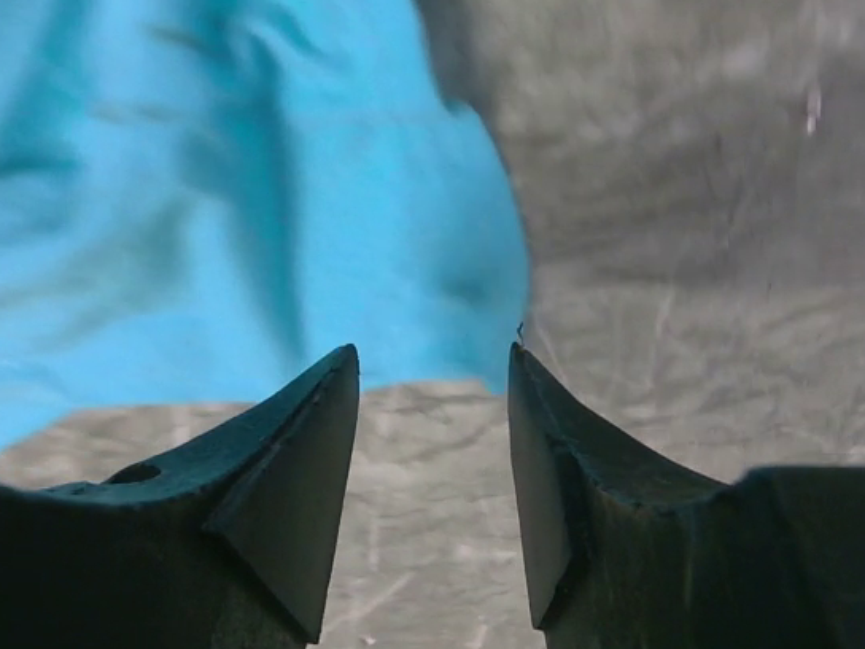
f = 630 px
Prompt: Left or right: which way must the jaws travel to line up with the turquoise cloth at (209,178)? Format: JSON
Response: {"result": "left"}

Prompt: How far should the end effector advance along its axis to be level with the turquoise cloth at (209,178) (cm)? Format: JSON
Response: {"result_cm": 5.2}

